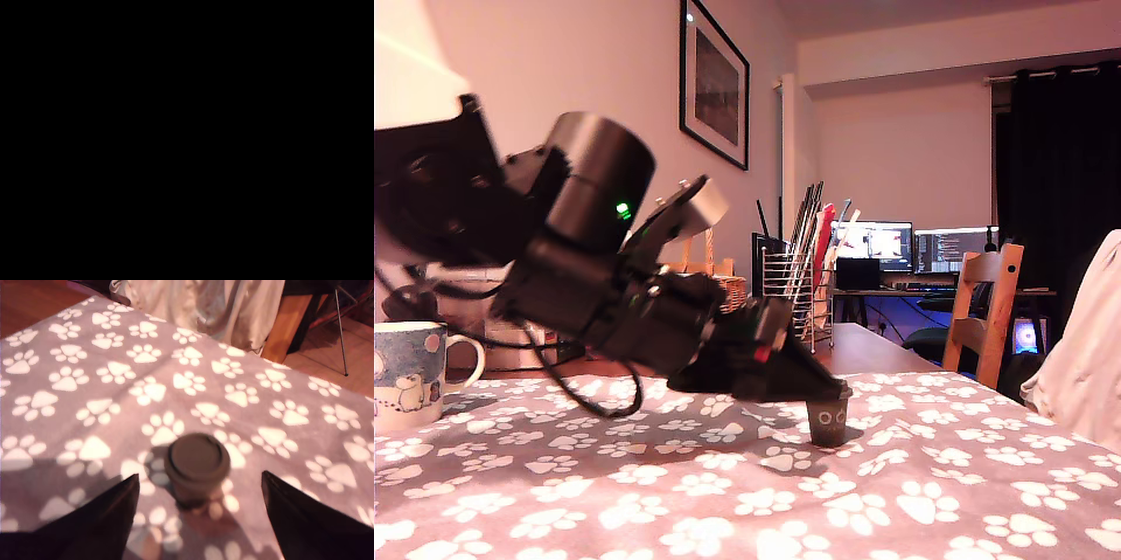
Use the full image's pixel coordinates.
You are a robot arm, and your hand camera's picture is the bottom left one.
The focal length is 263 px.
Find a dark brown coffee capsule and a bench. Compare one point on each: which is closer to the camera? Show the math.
Dark brown coffee capsule: at (197, 468), depth ≈ 13.2 cm
Bench: at (88, 385), depth ≈ 22.7 cm
Compare the depths: 13.2 < 22.7
Closer: dark brown coffee capsule
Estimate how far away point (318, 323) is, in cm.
206.8
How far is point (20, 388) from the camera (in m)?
0.22
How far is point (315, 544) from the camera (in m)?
0.08
